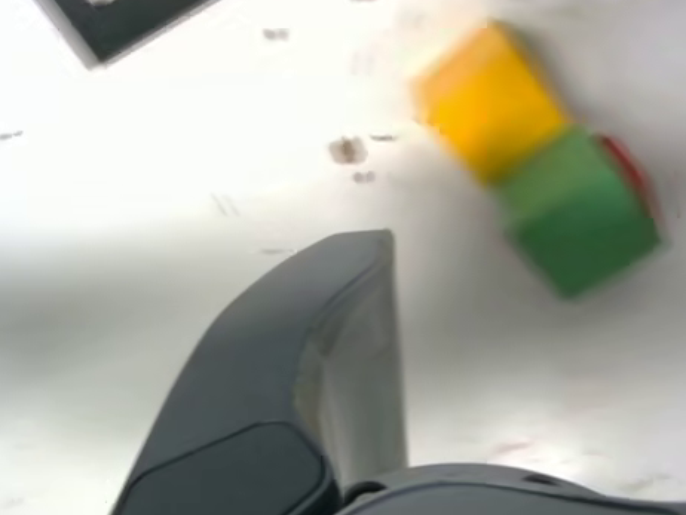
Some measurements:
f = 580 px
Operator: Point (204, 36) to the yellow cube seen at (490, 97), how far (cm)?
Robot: Around 12cm.
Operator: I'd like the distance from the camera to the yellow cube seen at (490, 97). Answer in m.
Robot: The camera is 0.21m from the yellow cube seen at (490, 97).
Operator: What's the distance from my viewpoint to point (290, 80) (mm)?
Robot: It's 247mm away.
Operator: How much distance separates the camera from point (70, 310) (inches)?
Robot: Point (70, 310) sits about 13in away.
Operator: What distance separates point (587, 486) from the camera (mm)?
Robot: I'd estimate 384mm.
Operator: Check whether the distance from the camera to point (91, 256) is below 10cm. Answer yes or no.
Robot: no
